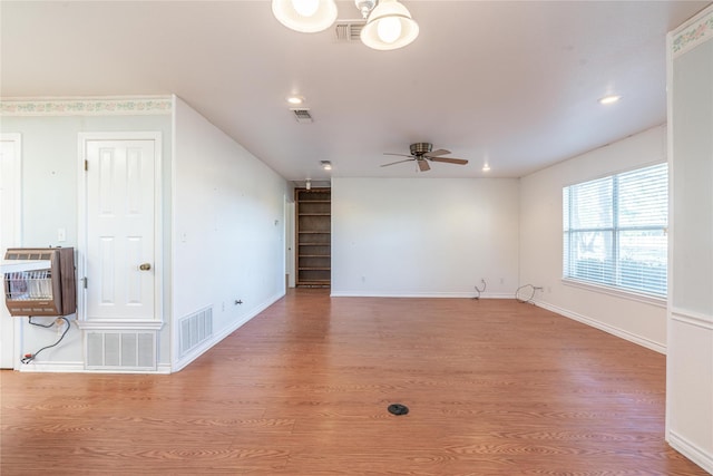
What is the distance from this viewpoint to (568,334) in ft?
12.6

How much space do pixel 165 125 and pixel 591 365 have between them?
4742 mm

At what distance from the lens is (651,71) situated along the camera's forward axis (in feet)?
7.15

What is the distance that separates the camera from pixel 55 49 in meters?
1.96

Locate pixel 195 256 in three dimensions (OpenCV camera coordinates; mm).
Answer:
(-1677, 197, 3008)

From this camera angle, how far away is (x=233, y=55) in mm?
1988

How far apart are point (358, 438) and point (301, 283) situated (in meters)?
5.95

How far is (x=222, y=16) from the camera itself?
1.64m

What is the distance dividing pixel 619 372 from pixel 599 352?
1.71 ft

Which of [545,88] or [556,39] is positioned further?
[545,88]

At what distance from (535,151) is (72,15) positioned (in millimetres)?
4963

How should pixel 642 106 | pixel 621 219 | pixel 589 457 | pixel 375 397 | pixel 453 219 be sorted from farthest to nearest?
pixel 453 219
pixel 621 219
pixel 642 106
pixel 375 397
pixel 589 457

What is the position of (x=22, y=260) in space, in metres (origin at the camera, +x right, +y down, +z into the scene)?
(-2.86, 0.19, 2.47)

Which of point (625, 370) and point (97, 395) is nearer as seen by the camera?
point (97, 395)

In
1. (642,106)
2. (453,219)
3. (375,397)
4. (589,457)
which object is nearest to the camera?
(589,457)

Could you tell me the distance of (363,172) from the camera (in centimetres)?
571

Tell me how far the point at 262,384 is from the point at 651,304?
14.3 feet

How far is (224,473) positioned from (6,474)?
117 cm

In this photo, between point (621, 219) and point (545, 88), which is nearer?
point (545, 88)

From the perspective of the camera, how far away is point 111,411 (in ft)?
6.93

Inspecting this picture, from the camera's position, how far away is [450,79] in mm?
2285

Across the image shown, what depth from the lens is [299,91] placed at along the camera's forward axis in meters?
2.49

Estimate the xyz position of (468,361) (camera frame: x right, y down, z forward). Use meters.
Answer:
(1.16, 1.29, 3.00)
